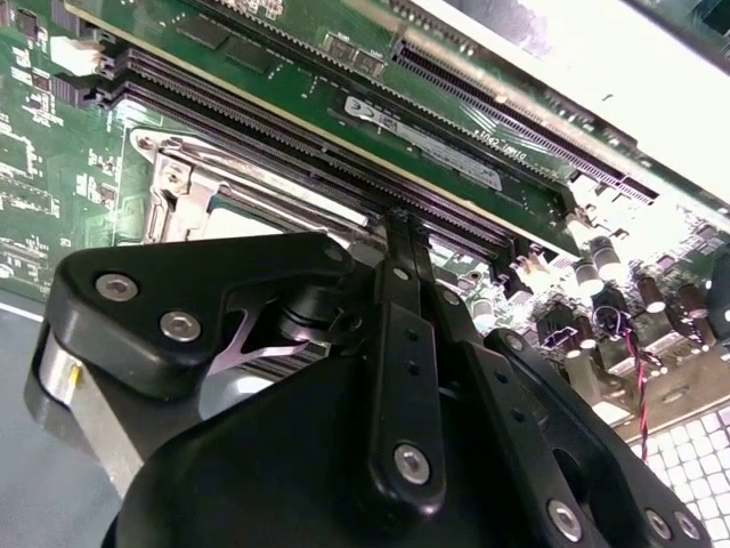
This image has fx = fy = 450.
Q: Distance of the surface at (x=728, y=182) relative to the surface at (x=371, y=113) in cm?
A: 7.9 cm
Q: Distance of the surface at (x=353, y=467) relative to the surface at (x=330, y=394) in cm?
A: 1.5 cm
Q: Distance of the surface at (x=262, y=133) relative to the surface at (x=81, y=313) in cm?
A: 9.0 cm
